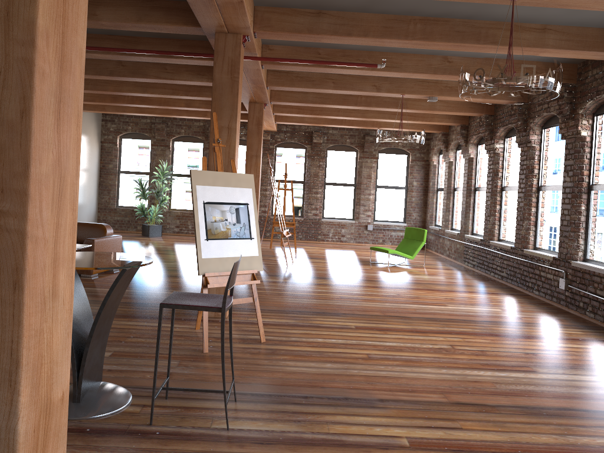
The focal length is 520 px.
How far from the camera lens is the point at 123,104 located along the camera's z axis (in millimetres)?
11517

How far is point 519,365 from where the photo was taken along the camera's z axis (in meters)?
4.59

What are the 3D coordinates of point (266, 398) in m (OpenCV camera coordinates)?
(-0.24, 1.33, 3.56)

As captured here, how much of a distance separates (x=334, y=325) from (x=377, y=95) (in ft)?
14.9

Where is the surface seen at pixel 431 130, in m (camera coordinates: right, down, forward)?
(3.23, -1.79, 13.03)

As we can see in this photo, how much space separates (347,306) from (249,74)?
359 cm

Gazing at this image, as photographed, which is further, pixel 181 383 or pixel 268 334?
pixel 268 334

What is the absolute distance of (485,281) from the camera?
938 cm

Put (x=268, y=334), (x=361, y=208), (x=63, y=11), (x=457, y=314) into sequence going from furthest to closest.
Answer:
1. (x=361, y=208)
2. (x=457, y=314)
3. (x=268, y=334)
4. (x=63, y=11)

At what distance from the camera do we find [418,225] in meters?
15.0

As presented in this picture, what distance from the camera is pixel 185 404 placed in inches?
133

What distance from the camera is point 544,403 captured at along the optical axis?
12.3ft

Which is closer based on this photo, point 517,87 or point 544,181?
point 517,87

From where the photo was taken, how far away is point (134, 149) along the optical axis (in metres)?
15.0

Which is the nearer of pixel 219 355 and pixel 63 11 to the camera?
pixel 63 11

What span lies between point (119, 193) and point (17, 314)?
1445cm

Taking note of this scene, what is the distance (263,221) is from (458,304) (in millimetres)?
8401

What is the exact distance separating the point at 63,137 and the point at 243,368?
3086 millimetres

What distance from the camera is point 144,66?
852cm

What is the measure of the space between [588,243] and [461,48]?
3322 millimetres

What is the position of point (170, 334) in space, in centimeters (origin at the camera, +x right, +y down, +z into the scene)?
(-86, 87, 343)

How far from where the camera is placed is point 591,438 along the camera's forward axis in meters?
3.22

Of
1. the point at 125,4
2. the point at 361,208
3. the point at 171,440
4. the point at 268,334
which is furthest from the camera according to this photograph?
the point at 361,208
